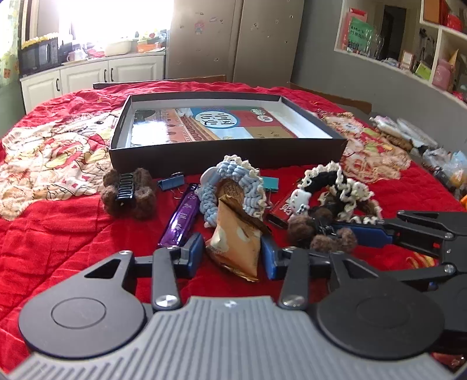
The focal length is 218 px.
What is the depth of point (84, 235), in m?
0.16
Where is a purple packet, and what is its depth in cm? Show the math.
Pixel: (181, 216)
Edges: (173, 213), (194, 222)
Span in the image = sqrt((194 - 173)^2 + (222 - 213)^2) = 23 px
Physical span: about 2.0 cm
Depth = focal length * physical span / span in the image = 218 * 2.0 / 23 = 19.0 cm
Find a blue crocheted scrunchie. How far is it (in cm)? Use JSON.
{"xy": [233, 183], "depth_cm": 18.4}
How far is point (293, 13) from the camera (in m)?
1.15
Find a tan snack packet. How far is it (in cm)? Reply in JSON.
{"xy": [233, 245], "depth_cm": 13.7}
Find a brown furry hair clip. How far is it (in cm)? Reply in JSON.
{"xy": [126, 192], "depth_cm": 17.3}
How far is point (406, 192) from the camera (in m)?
0.28
